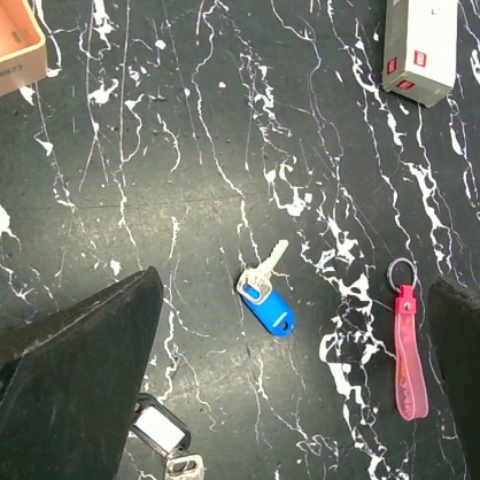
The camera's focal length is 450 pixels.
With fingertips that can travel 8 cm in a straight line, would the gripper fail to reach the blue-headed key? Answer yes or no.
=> Yes
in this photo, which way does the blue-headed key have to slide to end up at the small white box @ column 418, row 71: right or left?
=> Right
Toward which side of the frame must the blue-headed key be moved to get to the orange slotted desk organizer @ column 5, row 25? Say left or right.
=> Left
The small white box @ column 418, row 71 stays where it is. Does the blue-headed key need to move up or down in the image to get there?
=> Up
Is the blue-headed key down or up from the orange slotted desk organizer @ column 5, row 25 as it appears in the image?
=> Down
